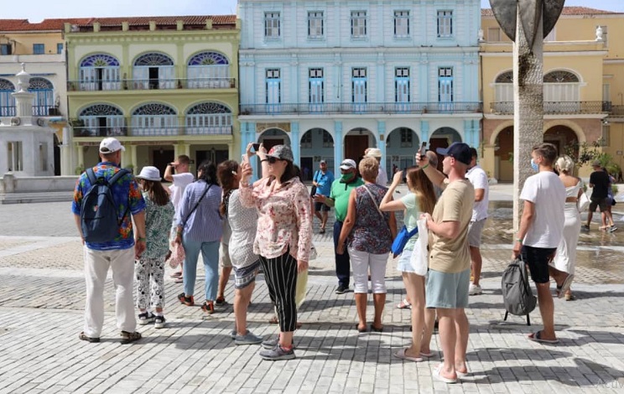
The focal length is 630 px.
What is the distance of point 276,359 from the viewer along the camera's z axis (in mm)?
4930

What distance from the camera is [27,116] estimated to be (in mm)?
23938

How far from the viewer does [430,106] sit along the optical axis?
37312 mm

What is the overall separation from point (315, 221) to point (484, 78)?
24.1 metres

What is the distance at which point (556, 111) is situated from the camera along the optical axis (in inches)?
1443

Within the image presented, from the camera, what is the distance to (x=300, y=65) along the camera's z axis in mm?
37625

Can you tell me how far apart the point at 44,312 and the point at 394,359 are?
379cm

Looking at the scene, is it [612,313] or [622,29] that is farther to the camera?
[622,29]

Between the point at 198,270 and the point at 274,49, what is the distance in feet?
98.4

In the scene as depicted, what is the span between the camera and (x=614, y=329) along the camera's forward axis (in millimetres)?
5723

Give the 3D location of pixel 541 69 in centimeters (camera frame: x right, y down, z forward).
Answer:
(342, -191, 936)

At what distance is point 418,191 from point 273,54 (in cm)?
3385

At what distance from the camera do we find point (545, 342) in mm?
5285

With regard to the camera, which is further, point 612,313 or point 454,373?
point 612,313

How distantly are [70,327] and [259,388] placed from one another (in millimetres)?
2518

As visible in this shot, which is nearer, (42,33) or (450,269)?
(450,269)

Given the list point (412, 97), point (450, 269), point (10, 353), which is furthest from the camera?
point (412, 97)

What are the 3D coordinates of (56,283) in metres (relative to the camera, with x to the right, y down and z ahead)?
(-3.28, 1.11, 8.05)

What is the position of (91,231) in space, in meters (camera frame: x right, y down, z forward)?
(-1.86, 0.29, 5.27)

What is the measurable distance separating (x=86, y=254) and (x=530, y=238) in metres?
3.80

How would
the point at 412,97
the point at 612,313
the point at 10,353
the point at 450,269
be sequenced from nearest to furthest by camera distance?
the point at 450,269
the point at 10,353
the point at 612,313
the point at 412,97

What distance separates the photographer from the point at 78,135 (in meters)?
38.0

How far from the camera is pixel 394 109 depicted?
37.3 metres
